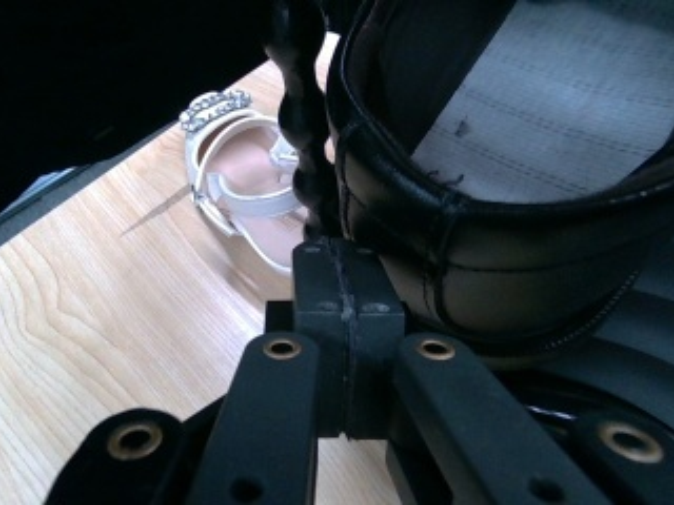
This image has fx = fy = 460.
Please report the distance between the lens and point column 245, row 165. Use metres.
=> 0.334 metres
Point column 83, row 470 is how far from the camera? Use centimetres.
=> 5.0 centimetres
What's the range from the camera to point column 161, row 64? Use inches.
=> 41.0 inches
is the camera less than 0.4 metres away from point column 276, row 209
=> Yes
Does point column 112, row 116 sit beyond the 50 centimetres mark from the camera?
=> Yes
